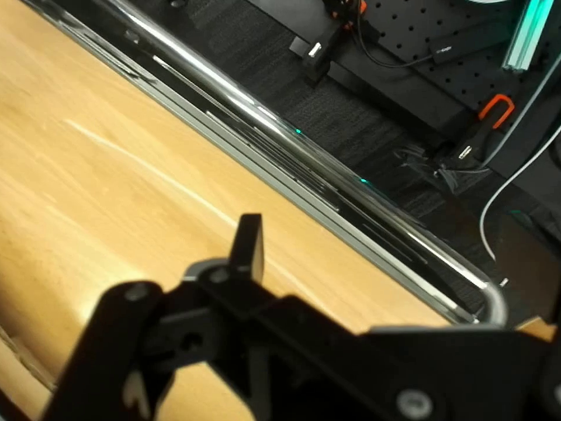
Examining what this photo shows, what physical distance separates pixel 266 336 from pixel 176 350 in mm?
34

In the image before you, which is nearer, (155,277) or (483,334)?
(483,334)

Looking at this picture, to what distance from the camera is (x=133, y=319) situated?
97 millimetres

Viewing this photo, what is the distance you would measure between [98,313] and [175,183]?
382 mm

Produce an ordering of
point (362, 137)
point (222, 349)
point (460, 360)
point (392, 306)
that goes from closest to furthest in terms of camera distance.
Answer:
1. point (460, 360)
2. point (222, 349)
3. point (392, 306)
4. point (362, 137)

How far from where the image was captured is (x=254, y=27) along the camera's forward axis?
1374mm

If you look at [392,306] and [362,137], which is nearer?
[392,306]

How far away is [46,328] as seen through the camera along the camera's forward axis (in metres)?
0.513

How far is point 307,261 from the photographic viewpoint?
17.66 inches

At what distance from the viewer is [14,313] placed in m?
0.518

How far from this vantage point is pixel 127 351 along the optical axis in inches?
3.47

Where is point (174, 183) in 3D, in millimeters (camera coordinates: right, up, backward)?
(-113, 29, -471)

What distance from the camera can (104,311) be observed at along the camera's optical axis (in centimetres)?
10.0

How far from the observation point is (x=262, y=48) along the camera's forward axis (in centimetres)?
137.6

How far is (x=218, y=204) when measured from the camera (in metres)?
0.466

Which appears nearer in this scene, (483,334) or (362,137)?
(483,334)

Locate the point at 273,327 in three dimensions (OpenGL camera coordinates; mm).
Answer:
(-1, -24, -88)

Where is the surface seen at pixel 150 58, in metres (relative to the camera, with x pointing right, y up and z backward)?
(-0.137, 0.162, -0.469)

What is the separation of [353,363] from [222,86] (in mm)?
427

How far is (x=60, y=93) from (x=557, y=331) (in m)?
0.522

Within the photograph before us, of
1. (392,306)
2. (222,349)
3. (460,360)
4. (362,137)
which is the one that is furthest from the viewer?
(362,137)

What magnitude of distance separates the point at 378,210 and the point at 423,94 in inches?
6.24

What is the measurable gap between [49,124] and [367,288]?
15.30 inches
